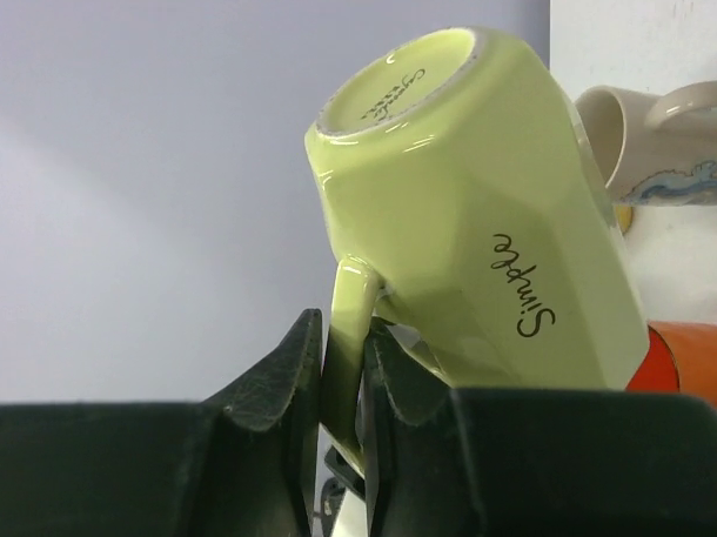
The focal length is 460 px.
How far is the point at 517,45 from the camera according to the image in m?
0.107

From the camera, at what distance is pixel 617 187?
0.339 meters

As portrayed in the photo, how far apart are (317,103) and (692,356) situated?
0.540 metres

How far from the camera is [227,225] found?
647mm

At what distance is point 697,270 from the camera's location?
0.416 meters

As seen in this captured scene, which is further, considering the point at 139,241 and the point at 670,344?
the point at 139,241

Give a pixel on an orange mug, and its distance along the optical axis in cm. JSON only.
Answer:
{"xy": [690, 360], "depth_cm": 34.1}

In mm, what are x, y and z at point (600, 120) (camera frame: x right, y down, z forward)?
(198, -122, 378)

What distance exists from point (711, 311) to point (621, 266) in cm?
36.3

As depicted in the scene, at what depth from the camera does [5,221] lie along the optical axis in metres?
0.602

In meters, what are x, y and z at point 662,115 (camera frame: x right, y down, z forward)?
(0.203, -0.102, 0.307)

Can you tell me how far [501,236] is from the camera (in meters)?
0.109

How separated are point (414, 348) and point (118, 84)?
0.661 meters

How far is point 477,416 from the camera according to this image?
3.4 cm

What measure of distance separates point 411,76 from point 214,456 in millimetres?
109

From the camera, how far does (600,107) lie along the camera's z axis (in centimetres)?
36.6

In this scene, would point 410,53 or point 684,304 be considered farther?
point 684,304

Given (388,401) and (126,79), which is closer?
(388,401)
